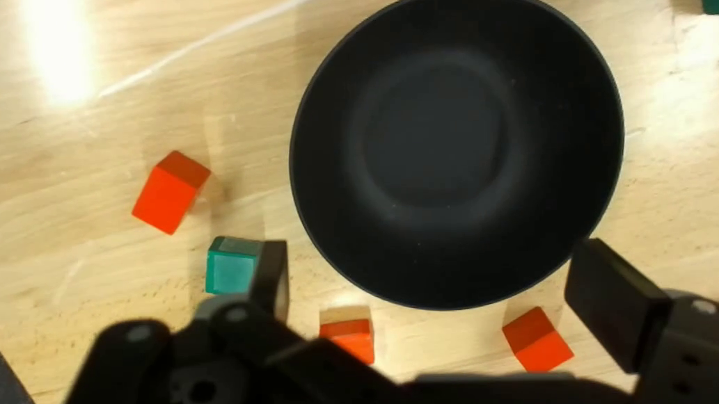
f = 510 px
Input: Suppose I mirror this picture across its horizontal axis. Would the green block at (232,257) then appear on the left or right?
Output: left
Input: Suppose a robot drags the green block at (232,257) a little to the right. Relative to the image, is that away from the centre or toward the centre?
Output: toward the centre
